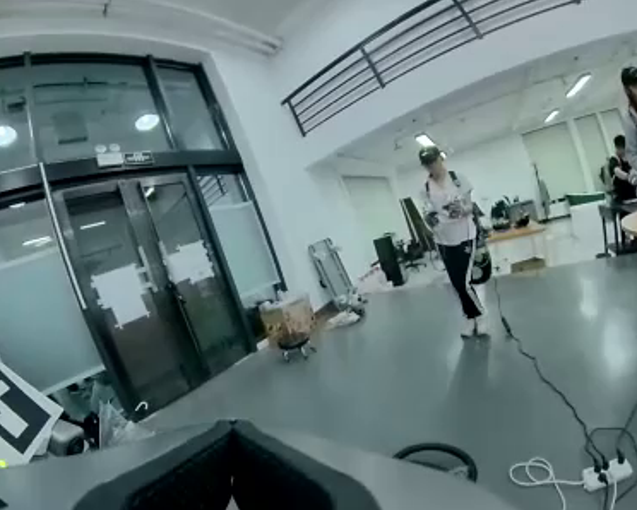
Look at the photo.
**How far is the papers at (122, 295) from where the picture was taken?**
1.94 m

**Find which of the point at (415, 132) and the point at (370, 228) lies farther from the camera.**
the point at (370, 228)

**distance camera the point at (144, 409)**
1.75 m

**please estimate depth for the point at (372, 245)**
6.17 m

**Calculate the distance from the point at (372, 245) to the papers at (122, 295).**
5.23 m

**Tell me the distance from the viewpoint to the point at (425, 346).**
2.23 m

**Depth-wise, which is further back, the point at (285, 243) or the point at (93, 372)?**
the point at (285, 243)

